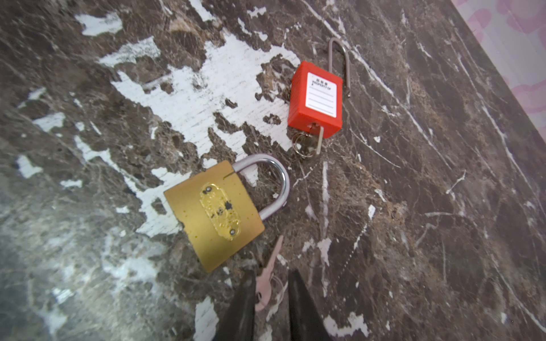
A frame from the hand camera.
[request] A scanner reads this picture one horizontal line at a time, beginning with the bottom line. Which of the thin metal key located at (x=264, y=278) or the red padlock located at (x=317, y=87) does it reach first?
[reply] the thin metal key
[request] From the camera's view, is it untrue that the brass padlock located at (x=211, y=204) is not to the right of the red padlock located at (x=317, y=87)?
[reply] no
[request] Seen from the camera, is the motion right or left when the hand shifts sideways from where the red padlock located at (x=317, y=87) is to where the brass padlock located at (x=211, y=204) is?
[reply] left
